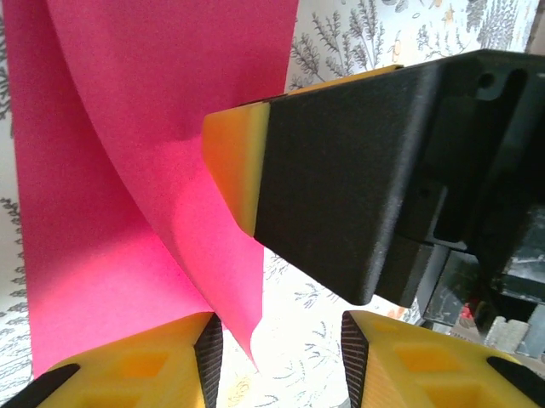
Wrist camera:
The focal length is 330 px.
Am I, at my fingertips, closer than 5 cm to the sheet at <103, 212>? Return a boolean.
False
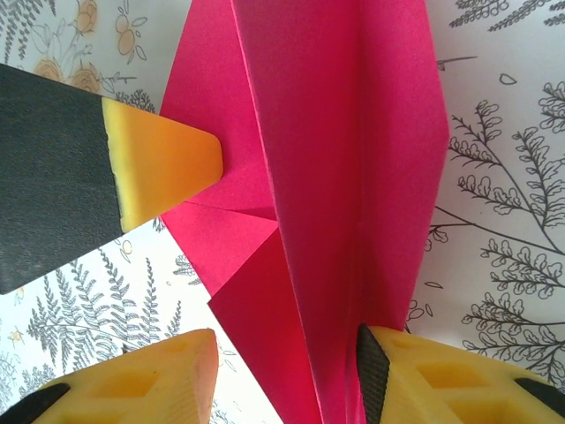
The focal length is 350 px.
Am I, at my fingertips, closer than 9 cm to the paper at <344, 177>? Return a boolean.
True
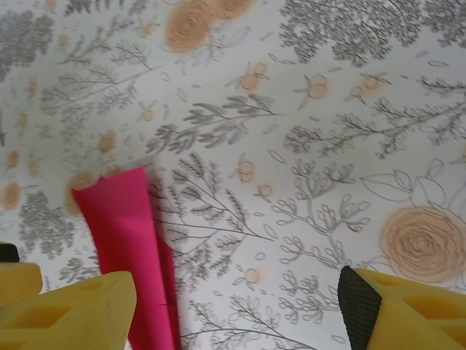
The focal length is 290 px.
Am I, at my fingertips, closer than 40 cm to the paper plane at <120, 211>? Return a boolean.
True
